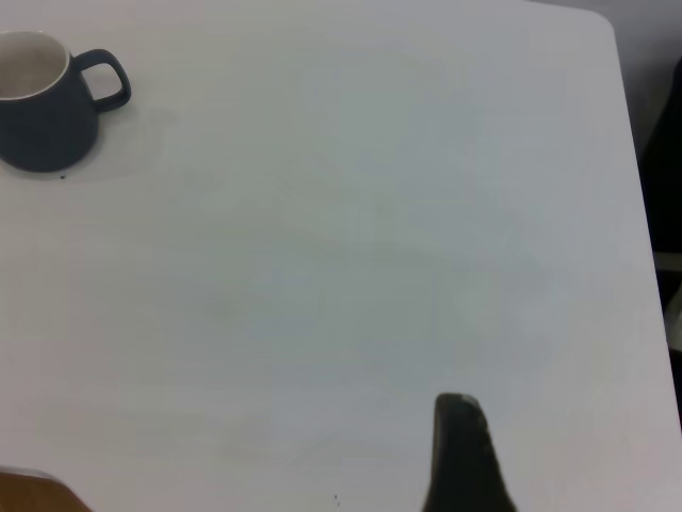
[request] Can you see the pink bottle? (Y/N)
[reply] N
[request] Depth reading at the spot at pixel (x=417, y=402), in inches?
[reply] About 19.0 inches
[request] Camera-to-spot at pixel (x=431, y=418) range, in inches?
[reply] About 18.8 inches
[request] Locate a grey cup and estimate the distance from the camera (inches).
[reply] (x=43, y=100), 19.2 inches
